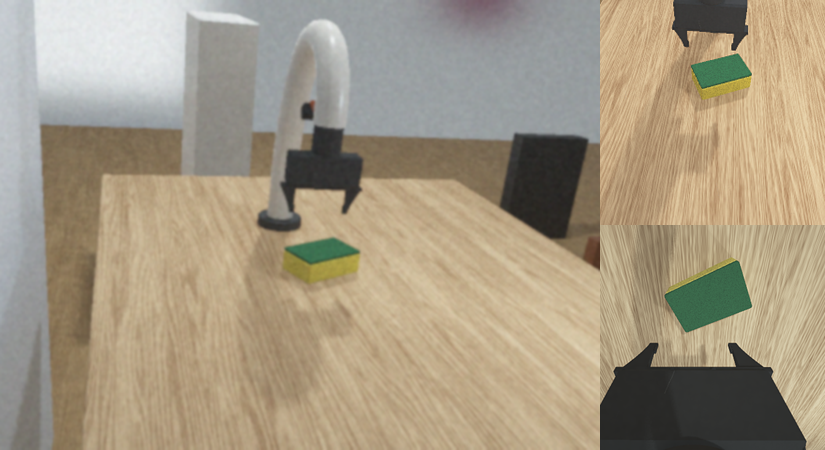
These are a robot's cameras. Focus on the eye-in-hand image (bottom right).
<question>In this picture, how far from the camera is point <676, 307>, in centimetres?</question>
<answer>Its depth is about 21.5 cm.</answer>
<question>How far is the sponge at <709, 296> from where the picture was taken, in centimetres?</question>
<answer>21.0 cm or so.</answer>
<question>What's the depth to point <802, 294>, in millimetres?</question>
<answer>It's 269 mm away.</answer>
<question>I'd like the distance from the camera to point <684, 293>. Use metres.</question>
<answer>Roughly 0.203 m.</answer>
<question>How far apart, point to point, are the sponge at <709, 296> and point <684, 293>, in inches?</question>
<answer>Close to 1.5 in.</answer>
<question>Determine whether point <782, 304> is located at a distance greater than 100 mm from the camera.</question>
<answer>yes</answer>
